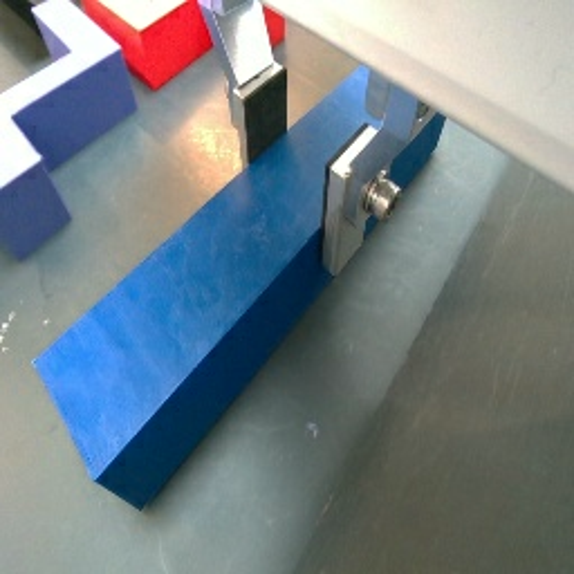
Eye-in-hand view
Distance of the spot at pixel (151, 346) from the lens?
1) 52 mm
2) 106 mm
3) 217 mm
2) 106 mm
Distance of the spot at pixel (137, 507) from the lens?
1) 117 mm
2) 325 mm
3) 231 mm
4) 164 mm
1) 117 mm
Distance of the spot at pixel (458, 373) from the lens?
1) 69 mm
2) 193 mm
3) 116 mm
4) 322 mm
3) 116 mm
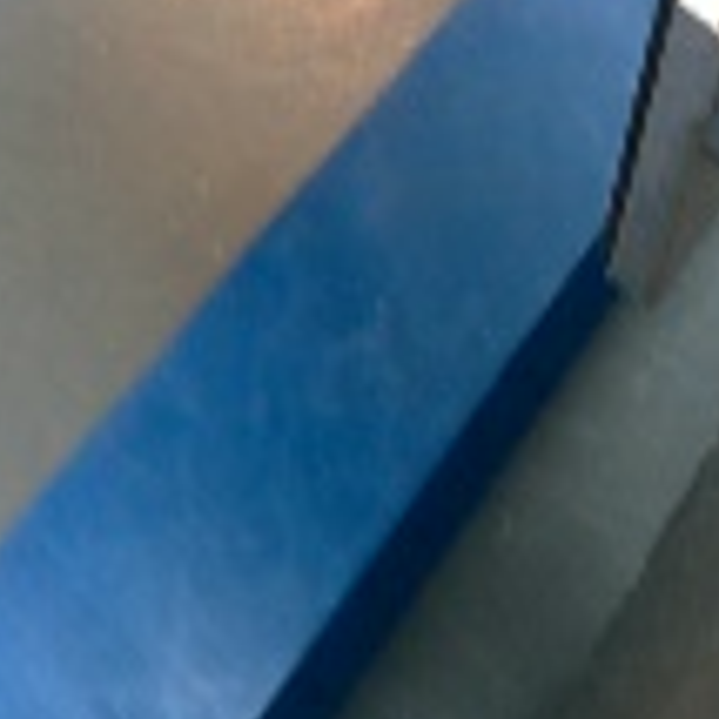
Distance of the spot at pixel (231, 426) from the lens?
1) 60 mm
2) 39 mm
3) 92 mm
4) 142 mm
4) 142 mm
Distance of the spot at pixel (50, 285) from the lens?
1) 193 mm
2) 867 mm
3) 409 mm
1) 193 mm
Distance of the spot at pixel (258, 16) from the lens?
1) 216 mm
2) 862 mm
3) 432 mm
1) 216 mm
